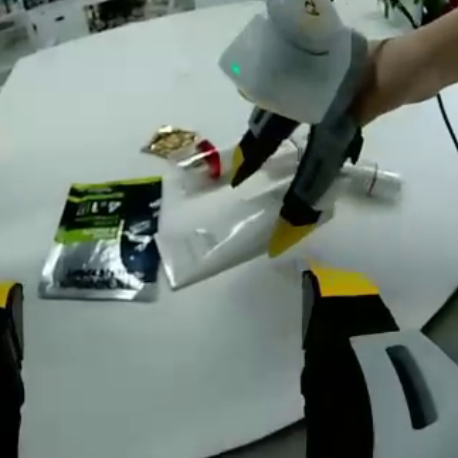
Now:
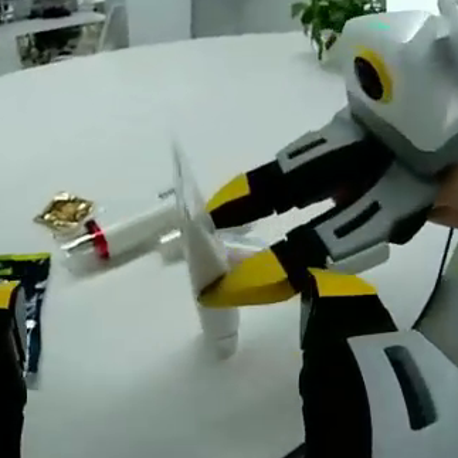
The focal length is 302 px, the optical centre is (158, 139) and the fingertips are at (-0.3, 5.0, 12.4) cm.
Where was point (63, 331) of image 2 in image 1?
[178, 243]
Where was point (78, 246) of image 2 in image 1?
[193, 163]
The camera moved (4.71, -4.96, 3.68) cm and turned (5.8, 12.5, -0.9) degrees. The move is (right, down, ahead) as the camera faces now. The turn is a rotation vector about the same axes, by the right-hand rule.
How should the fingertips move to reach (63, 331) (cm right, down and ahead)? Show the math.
Same point in image 1: (178, 243)
Lens distortion: too large to triangulate
Estimated depth ≈ 22.9 cm
Right of the camera ≈ -8.9 cm
Down from the camera ≈ 17.8 cm
Offset = (right, down, depth) − fingertips = (-8.9, 17.8, 22.9) − (-0.3, 5.0, 12.4) = (-8.6, 12.8, 10.5) cm
Between the fingers? no
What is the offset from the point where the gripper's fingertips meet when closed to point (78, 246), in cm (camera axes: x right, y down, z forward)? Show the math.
Same point in image 1: (193, 163)
Lens distortion: too large to triangulate
Estimated depth ≈ 28.7 cm
Right of the camera ≈ -8.1 cm
Down from the camera ≈ 10.9 cm
Offset = (right, down, depth) − fingertips = (-8.1, 10.9, 28.7) − (-0.3, 5.0, 12.4) = (-7.8, 5.9, 16.3) cm
Between the fingers? no
